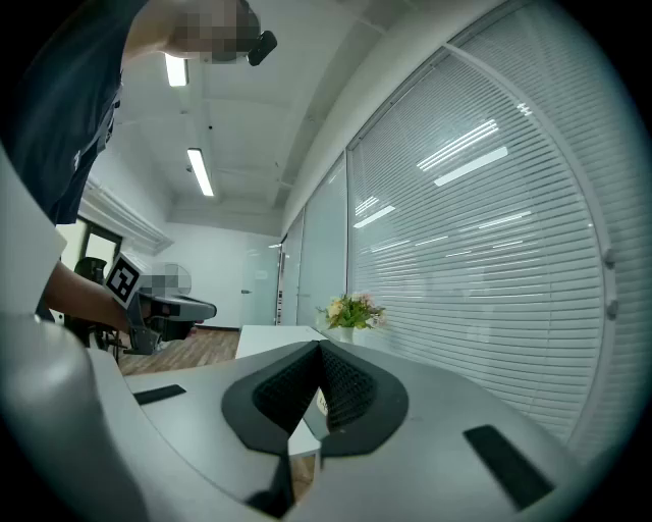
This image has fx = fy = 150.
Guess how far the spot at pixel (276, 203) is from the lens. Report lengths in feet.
That's 10 ft.
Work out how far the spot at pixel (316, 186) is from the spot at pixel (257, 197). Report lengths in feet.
About 6 ft, straight-line.
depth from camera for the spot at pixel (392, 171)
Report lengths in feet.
Looks like 2 ft.
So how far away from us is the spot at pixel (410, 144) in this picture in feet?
Roughly 2 ft from the viewpoint.
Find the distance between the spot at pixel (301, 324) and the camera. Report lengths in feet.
Estimated at 5 ft.
